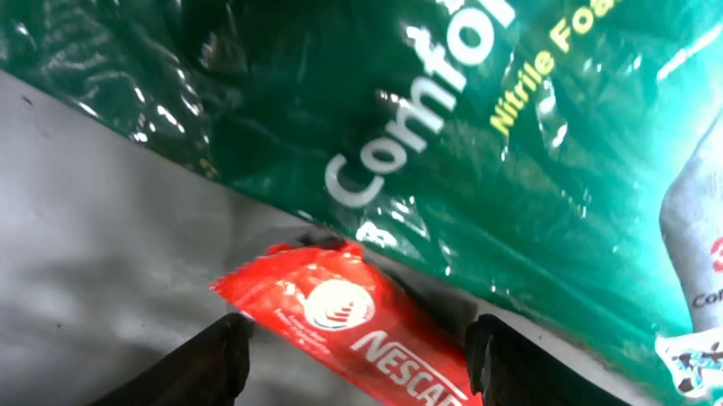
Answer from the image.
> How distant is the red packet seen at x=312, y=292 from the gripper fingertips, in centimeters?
2.6
